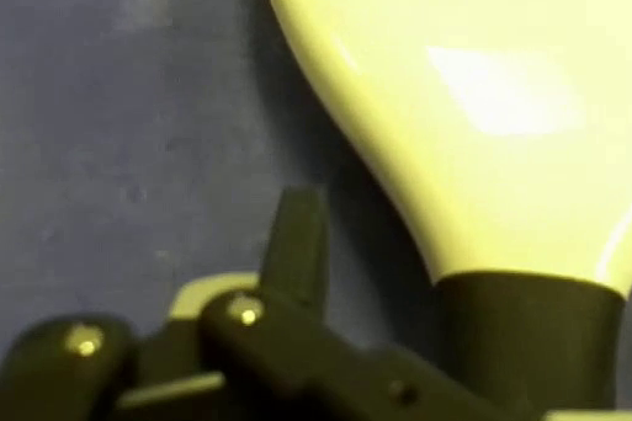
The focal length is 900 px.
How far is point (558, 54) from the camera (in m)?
0.20
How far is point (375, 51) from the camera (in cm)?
20.1
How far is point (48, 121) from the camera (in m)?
0.22
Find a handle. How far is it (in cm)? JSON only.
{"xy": [529, 321], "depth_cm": 16.4}
